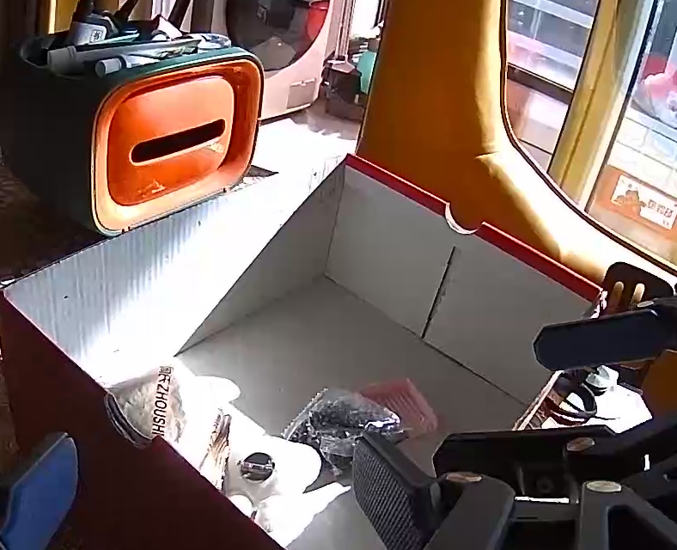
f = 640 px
camera to point 118,363 distance pls
Round it. Answer in a sentence. Answer: I'd say 14 in.
Along the viewing direction, how far away is point 343,2? Round it. Answer in a sentence. Answer: It's about 89 in away.
Range to point 94,215? Round it. Answer in a sentence. Answer: The camera is 18 in from point 94,215.
Please report the distance between the lens and point 638,436. Round it. Answer in a sentence. Answer: The camera is 6 in from point 638,436.
